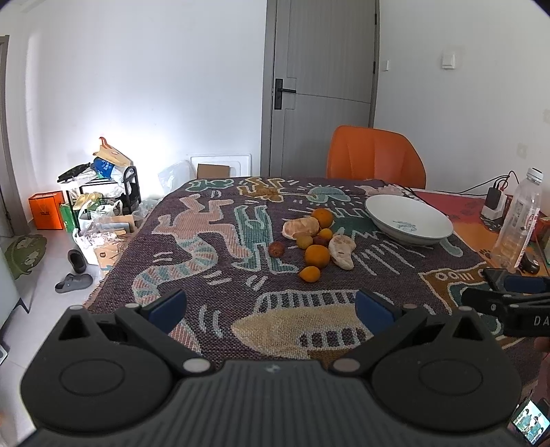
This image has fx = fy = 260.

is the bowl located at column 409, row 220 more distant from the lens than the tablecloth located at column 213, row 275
yes
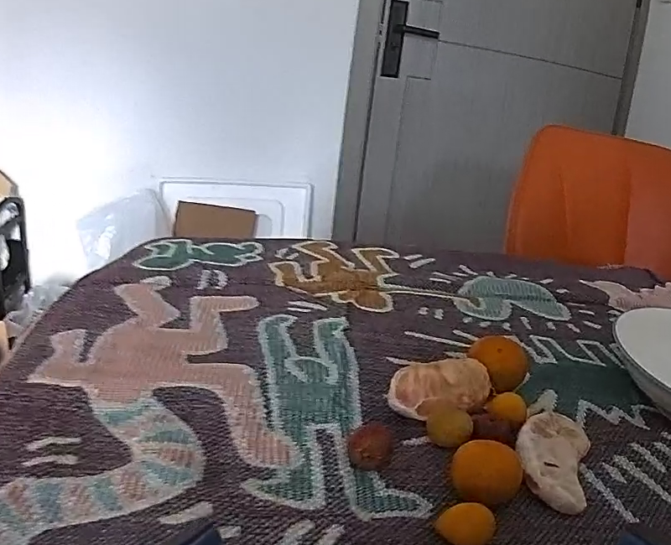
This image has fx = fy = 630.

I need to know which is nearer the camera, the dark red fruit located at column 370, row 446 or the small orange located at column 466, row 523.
small orange
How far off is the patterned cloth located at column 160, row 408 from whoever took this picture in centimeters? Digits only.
36.6
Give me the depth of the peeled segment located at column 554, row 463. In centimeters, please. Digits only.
32.1
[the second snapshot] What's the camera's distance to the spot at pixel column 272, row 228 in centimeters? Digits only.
189.7
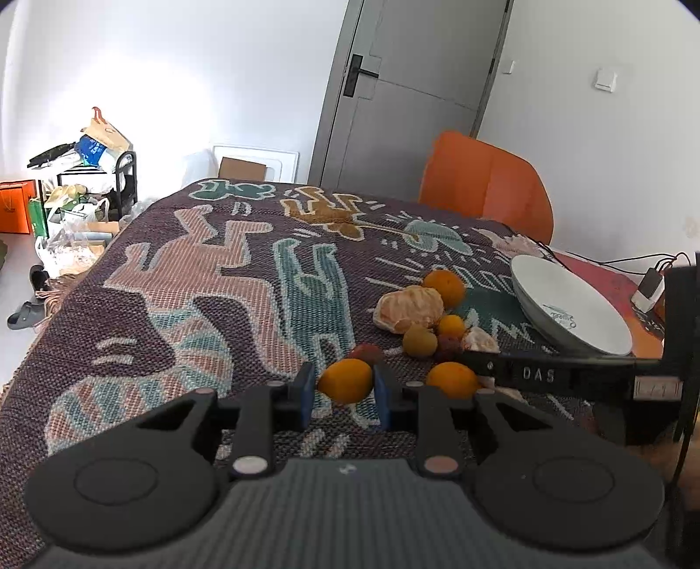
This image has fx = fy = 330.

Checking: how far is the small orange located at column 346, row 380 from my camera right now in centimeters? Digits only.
13.6
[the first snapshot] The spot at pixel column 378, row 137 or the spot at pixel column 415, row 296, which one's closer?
spot at pixel column 415, row 296
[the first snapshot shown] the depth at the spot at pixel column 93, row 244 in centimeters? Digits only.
114.8
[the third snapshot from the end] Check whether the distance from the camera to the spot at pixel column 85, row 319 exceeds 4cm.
yes
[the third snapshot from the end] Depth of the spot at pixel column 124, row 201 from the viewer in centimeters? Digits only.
170.0
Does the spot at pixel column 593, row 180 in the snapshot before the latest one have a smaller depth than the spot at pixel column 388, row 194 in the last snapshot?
yes
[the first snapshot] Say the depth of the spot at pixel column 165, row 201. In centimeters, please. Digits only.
58.1
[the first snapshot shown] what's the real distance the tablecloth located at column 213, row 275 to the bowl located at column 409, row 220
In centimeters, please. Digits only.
44.4
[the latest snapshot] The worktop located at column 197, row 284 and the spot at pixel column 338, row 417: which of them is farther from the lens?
worktop located at column 197, row 284
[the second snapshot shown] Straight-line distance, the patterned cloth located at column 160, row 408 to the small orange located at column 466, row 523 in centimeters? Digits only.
19.7
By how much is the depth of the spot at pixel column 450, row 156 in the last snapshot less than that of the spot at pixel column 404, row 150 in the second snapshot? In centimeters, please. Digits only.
109.1
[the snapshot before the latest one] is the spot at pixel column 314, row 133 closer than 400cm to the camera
yes
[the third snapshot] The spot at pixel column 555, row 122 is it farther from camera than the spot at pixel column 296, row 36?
no
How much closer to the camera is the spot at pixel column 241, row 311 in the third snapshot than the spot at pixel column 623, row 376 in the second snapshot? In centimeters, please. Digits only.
20.3
